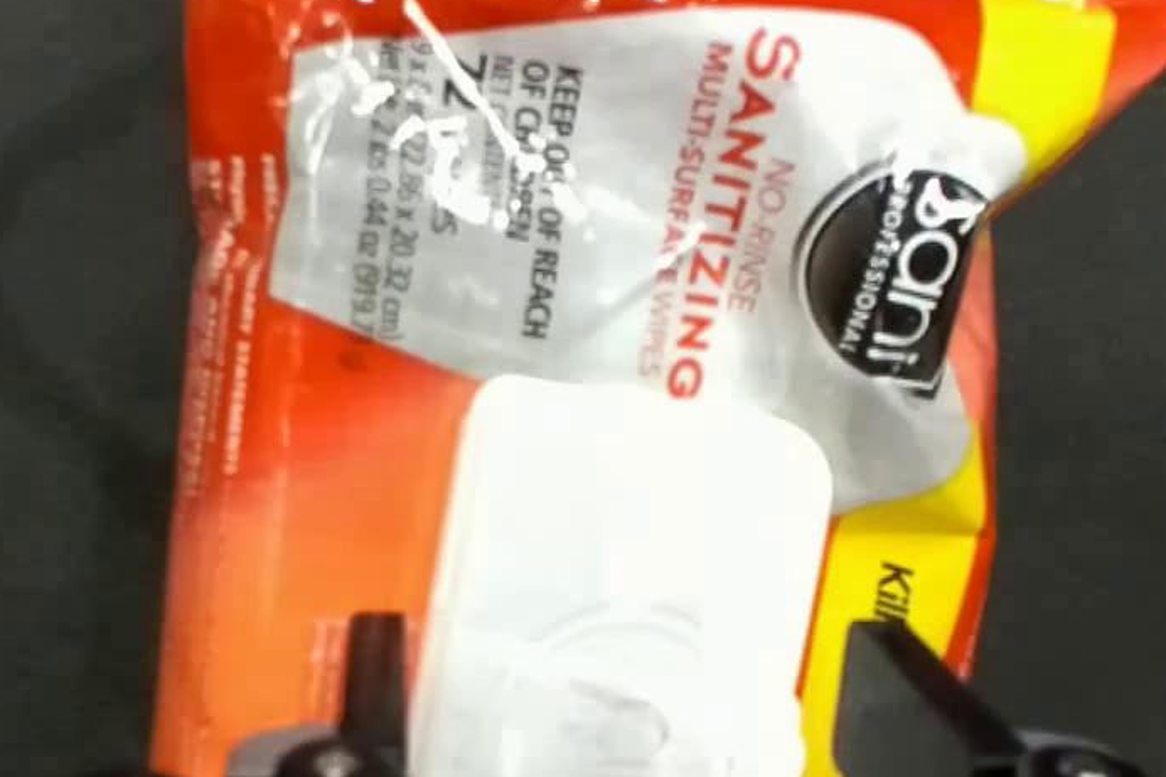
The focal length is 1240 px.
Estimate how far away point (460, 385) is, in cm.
18.4
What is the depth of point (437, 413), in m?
0.185
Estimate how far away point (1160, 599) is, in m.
0.271
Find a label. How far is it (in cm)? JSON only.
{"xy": [651, 198], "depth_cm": 18.0}
